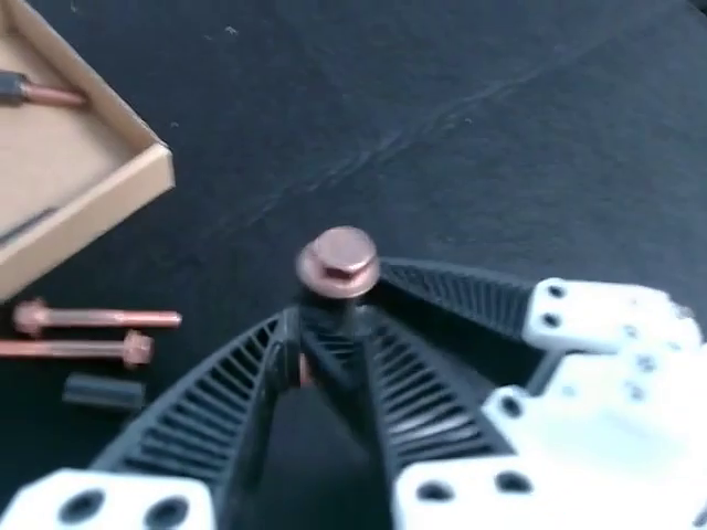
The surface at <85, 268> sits 10.1 in from the camera.
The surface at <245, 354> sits 4.4 in from the camera.
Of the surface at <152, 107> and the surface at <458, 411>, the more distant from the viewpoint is the surface at <152, 107>.
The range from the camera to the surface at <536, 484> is 2.9 in.
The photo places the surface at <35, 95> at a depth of 10.4 in.
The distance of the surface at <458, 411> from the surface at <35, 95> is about 10.8 in.
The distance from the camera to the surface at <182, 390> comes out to 3.8 in.
